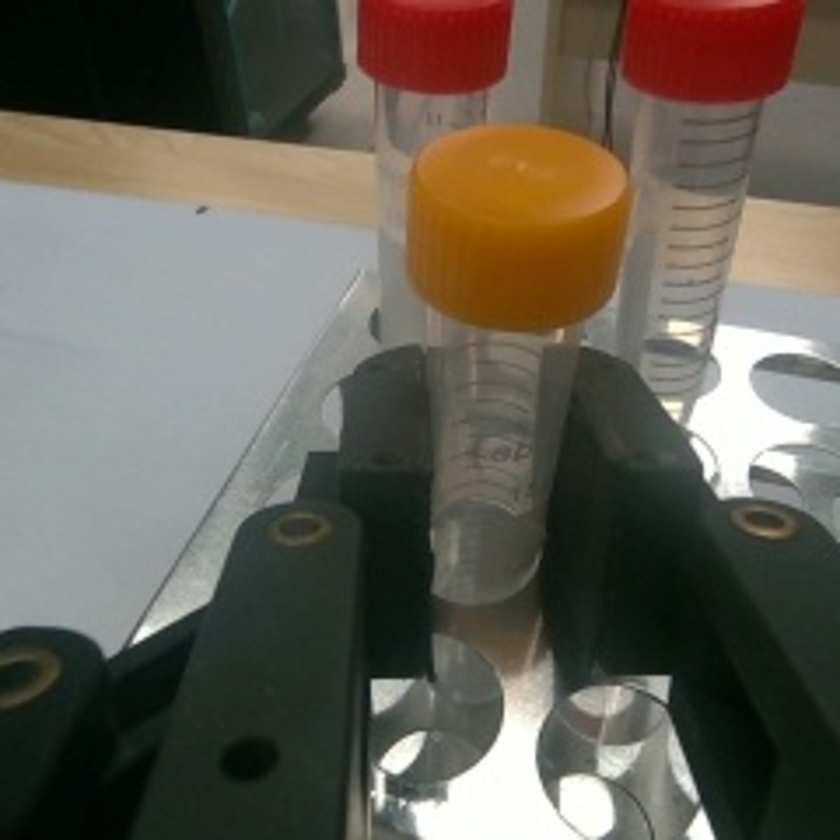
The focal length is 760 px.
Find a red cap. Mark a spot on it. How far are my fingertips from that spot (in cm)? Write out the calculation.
Where the fingertips would meet: pixel (493, 464), depth ≈ 11.2 cm
Red cap: pixel (432, 43), depth ≈ 9.9 cm
Forward = object depth − fingertip depth = 9.9 − 11.2 = -1.3 cm
Right of the fingertips ≈ -0.9 cm
Down from the fingertips ≈ -5.6 cm
Distance = √(forward² + right² + down²) = √((-1.3)² + (-0.9)² + (-5.6)²) = 5.8 cm
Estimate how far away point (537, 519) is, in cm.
8.4
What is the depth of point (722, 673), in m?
0.072
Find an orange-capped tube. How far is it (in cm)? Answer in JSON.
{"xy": [519, 190], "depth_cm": 6.0}
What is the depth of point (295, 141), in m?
1.797
